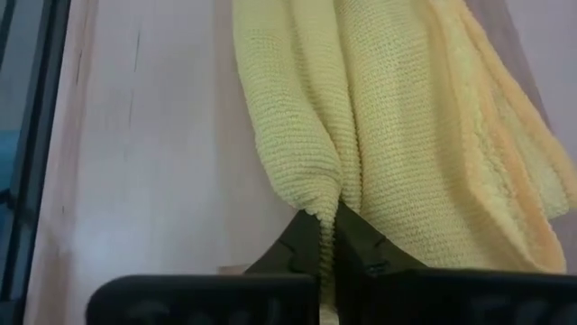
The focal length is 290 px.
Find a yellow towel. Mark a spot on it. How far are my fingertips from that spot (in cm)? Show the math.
Where the fingertips would meet: at (317, 214), depth ~ 10.9 cm
Yellow towel: at (401, 130), depth ~ 10.6 cm
Ahead = object depth - fingertip depth = 10.6 - 10.9 = -0.3 cm
Right of the fingertips ~ 3.0 cm
Down from the fingertips ~ -3.1 cm
Distance = sqrt(ahead**2 + right**2 + down**2) = sqrt((-0.3)**2 + 3.0**2 + (-3.1)**2) = 4.3 cm
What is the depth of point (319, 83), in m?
0.11
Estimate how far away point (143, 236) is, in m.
0.12
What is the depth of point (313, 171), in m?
0.10
